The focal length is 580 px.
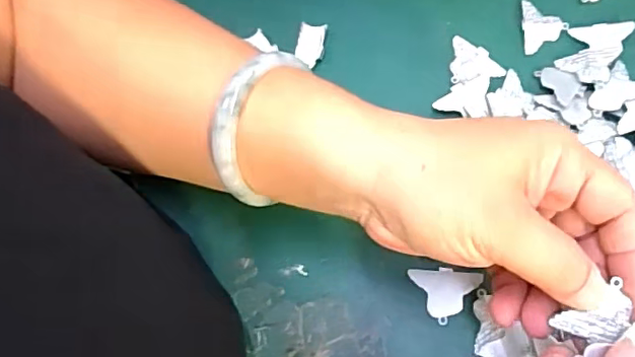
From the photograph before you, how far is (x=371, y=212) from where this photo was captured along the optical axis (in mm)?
227

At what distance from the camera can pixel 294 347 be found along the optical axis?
0.936ft

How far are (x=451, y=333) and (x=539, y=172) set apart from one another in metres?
0.105

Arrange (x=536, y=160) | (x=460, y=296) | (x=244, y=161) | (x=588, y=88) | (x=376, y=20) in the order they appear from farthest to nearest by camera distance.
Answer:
1. (x=376, y=20)
2. (x=588, y=88)
3. (x=460, y=296)
4. (x=244, y=161)
5. (x=536, y=160)

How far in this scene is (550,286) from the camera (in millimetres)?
203

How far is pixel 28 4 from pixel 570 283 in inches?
9.87

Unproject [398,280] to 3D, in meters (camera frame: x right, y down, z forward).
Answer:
(0.041, 0.052, 0.290)

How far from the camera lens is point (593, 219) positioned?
8.45 inches

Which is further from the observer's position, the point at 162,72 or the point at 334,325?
the point at 334,325

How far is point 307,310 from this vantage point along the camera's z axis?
0.956 feet

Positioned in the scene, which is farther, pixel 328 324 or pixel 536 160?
pixel 328 324

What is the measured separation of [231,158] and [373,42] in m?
0.144

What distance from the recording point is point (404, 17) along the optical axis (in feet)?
1.143

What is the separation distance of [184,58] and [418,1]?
0.161 metres

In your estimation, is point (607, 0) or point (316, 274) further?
point (607, 0)

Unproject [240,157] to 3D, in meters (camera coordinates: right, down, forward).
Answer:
(-0.031, -0.008, 0.247)

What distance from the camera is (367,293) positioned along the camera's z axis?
290 mm

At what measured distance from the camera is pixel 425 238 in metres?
0.209

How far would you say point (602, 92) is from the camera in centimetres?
30.5

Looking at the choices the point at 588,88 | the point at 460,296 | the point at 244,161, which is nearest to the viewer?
the point at 244,161

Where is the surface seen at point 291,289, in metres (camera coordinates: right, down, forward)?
(-0.012, 0.057, 0.296)

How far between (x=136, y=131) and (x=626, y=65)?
0.871ft
